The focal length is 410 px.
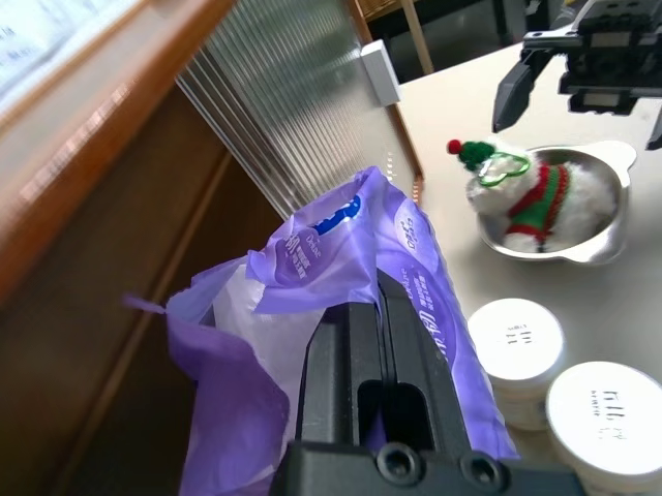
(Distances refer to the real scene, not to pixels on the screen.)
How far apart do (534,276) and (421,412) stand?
0.35m

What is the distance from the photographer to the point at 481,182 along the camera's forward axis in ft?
1.25

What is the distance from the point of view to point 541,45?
283 mm

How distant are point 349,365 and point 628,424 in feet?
0.64

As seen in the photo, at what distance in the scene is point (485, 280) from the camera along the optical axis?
393 mm

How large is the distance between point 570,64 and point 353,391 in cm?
31.9

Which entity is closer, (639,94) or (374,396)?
(374,396)

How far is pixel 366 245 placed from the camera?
0.352 ft

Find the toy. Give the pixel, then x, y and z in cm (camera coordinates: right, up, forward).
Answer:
(528, 190), at (18.2, 5.4, 37.4)

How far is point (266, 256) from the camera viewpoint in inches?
5.12

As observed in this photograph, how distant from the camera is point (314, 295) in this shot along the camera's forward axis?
102 millimetres

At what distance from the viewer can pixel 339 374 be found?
0.07 metres

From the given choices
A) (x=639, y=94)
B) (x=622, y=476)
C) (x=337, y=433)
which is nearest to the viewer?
(x=337, y=433)

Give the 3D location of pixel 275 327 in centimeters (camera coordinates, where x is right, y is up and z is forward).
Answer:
(-1.5, -2.0, 10.7)

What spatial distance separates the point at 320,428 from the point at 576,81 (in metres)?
0.33

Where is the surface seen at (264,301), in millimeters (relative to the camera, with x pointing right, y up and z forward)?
(-18, -14, 108)

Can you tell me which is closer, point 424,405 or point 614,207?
point 424,405

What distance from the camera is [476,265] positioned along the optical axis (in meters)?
0.41
